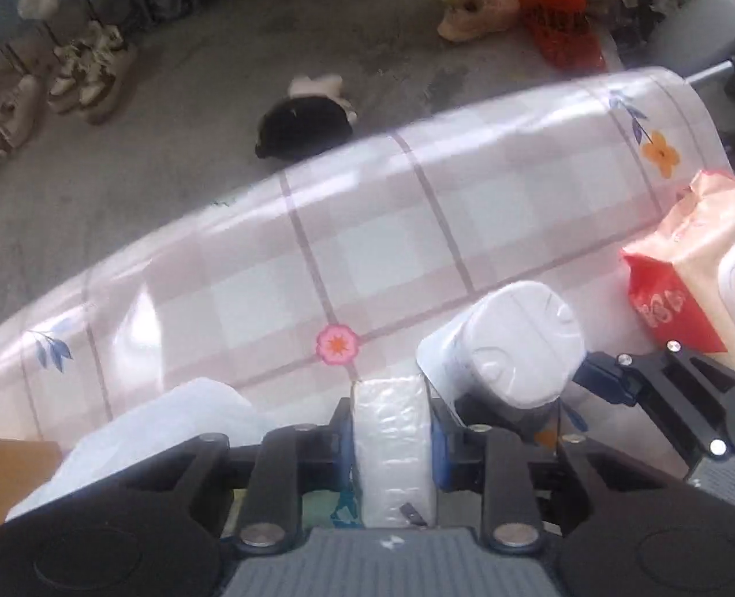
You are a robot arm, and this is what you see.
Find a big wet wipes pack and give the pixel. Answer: (x=733, y=284)
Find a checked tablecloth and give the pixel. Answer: (x=387, y=238)
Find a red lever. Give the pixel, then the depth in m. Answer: I can't see the red lever here.
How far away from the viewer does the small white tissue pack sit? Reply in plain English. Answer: That's 0.119 m.
